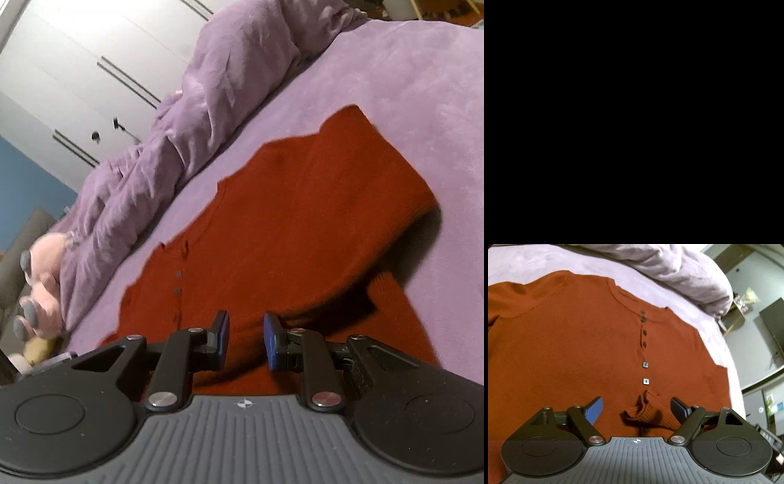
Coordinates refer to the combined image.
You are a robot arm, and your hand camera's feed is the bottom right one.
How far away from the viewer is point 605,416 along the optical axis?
14.9 cm

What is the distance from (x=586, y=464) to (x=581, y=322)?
188 millimetres

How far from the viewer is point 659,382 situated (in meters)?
0.22

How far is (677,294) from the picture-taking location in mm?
510

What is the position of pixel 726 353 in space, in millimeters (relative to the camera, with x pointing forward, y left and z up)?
(524, -404, 57)

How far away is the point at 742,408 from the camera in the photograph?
41.1 centimetres

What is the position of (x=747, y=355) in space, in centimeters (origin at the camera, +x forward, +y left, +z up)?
(149.9, -155.4, 15.0)

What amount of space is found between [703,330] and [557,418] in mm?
522

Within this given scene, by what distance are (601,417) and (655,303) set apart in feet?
1.09

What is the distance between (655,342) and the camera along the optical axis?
261 mm

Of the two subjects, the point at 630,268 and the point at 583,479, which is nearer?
the point at 583,479

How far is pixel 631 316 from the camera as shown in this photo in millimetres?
261

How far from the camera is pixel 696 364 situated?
31.0 cm

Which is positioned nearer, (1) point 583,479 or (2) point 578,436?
(1) point 583,479

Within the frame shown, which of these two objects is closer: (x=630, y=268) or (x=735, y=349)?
(x=630, y=268)

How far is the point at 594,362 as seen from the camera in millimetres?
171

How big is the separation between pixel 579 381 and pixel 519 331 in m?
0.11
